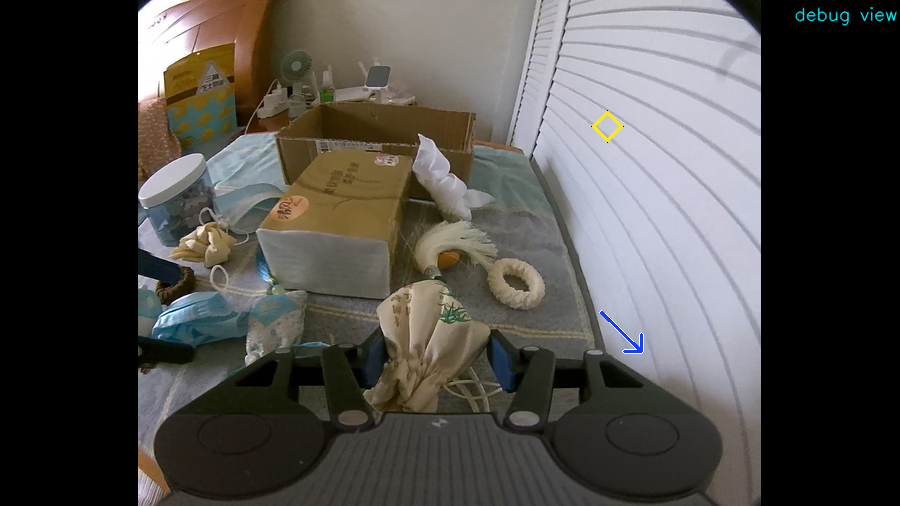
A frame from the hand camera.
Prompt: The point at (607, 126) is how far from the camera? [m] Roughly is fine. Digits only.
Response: 0.23

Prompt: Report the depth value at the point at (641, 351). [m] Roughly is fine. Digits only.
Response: 0.16

